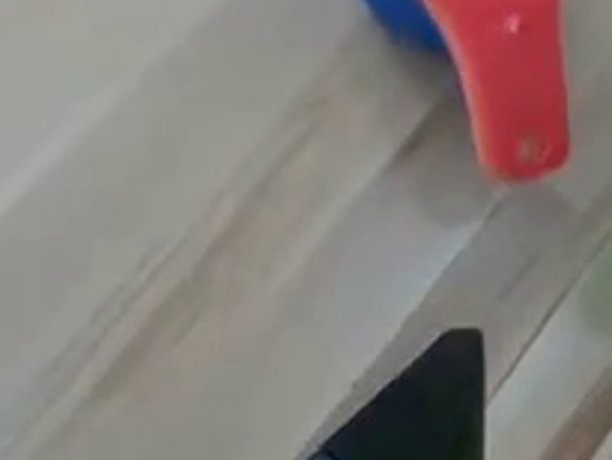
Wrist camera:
Question: How far from the camera would you say the spot at column 326, row 213 is?
Answer: Approximately 37.4 cm

Question: How far from the camera would you say the spot at column 19, row 135 is?
Answer: Approximately 37.4 cm

Question: How far from the camera would you say the spot at column 314, row 330 is?
Answer: Approximately 36.4 cm

Question: How far from the camera would you say the spot at column 359, row 333 is?
Answer: Approximately 36.4 cm

Question: How far from the camera would you say the spot at column 380, row 237 is?
Answer: Approximately 37.2 cm

Question: How far from the camera would you say the spot at column 243, row 10 is?
Answer: Approximately 39.0 cm

